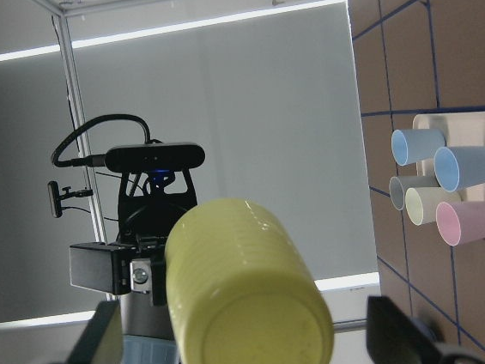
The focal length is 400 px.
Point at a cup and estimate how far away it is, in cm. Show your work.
Pixel: (413, 145)
Opposite edges: (417, 129), (419, 160)
Apparent size = sqrt((419 - 417)^2 + (160 - 129)^2) = 31 px
Actual size: about 6.4 cm
Depth = focal length * actual size / apparent size = 400 * 6.4 / 31 = 82.6 cm
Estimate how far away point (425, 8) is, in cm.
81.0
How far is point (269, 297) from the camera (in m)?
0.144
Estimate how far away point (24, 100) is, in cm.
226.9
